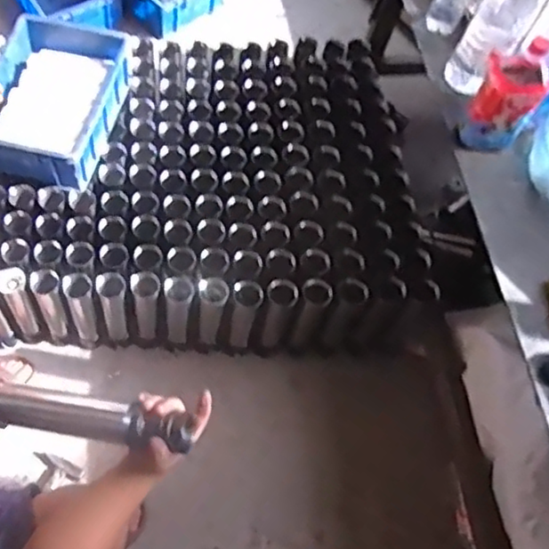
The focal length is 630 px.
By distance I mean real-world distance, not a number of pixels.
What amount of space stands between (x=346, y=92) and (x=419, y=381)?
2.577 feet

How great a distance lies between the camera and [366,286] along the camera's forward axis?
146.7 centimetres

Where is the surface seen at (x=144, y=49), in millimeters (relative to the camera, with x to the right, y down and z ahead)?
(-385, -665, 1797)

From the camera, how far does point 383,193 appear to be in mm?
1613

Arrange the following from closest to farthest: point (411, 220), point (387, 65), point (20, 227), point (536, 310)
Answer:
1. point (536, 310)
2. point (20, 227)
3. point (411, 220)
4. point (387, 65)

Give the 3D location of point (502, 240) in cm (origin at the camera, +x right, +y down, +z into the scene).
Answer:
(38.1, -6.0, 119.0)

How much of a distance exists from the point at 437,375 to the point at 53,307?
96.2cm

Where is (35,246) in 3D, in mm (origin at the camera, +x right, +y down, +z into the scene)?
(-567, -68, 1407)

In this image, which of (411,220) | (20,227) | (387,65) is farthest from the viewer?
(387,65)

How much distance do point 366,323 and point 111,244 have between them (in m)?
0.636

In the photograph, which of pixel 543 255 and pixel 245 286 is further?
pixel 245 286

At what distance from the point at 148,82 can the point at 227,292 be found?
2.232 ft

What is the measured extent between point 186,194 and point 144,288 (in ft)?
0.894

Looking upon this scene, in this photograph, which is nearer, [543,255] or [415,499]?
[543,255]

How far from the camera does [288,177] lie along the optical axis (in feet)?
5.275

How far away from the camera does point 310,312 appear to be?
4.889 feet

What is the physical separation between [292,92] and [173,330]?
734mm

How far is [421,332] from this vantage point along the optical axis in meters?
1.626

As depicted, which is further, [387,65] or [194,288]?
[387,65]

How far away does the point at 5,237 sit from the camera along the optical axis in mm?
1408

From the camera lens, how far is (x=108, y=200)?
149.2 cm

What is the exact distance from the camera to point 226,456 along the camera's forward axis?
1.517 metres

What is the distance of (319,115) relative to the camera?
172.1 cm
